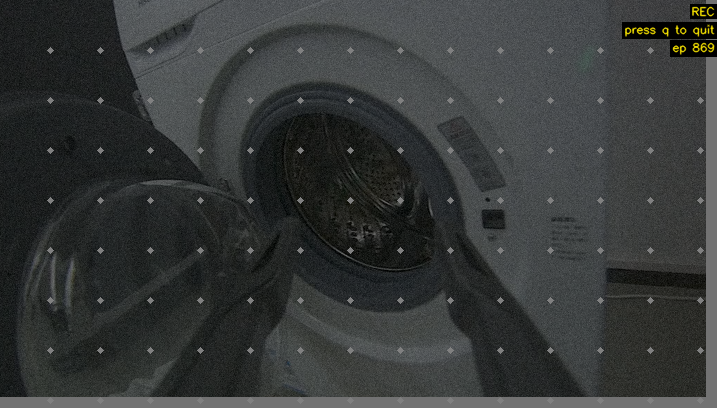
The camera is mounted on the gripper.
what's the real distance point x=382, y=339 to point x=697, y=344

0.643 metres

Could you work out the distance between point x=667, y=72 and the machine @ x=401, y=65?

0.610 metres

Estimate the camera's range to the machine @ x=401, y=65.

0.322 metres

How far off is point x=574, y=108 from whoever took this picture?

0.254 metres

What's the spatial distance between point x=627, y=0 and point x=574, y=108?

0.542 metres

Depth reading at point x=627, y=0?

0.586 metres

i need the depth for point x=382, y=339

0.530 metres

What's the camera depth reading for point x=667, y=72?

0.602 metres

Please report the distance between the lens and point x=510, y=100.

0.274 metres

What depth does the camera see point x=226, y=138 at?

0.505 metres

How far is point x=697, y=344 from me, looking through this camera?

0.623 metres

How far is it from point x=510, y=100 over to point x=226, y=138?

0.389 metres

